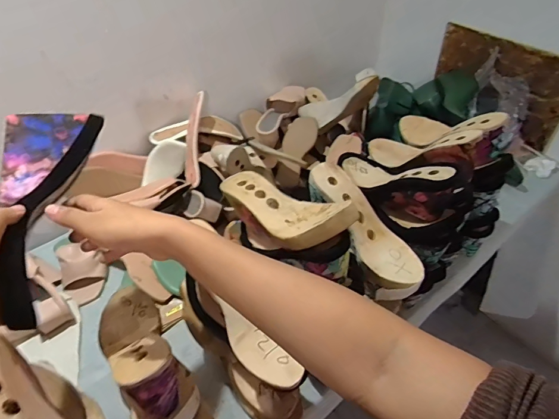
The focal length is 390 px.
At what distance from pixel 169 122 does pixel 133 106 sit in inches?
3.61

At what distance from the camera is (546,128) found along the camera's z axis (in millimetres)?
1008

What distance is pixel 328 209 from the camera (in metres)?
0.519

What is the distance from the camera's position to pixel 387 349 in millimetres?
274

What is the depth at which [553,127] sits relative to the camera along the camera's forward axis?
3.266 ft

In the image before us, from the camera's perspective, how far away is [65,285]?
82.8 centimetres

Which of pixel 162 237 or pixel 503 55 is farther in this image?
pixel 503 55

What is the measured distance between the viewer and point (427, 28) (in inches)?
45.17

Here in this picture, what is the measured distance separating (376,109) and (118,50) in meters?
0.649

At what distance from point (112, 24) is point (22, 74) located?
202mm

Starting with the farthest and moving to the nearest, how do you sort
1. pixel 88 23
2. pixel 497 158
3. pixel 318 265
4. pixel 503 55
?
pixel 503 55 → pixel 88 23 → pixel 497 158 → pixel 318 265

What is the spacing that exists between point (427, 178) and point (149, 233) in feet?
1.339

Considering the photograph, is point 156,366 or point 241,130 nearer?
point 156,366

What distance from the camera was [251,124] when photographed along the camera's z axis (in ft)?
3.625

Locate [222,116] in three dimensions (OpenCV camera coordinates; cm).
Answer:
(-15.3, -25.1, 106.5)

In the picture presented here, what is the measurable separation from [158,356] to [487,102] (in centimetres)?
99.2

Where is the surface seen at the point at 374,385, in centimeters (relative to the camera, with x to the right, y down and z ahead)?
(6.6, 12.2, 27.1)

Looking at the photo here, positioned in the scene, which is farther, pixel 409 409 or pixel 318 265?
pixel 318 265

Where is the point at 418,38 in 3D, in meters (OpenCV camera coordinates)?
(0.428, -0.523, 1.195)

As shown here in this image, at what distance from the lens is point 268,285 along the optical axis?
306 millimetres

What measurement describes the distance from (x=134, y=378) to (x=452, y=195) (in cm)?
51.6

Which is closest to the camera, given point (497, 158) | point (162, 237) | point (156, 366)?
point (162, 237)

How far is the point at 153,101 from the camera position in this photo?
0.921 meters
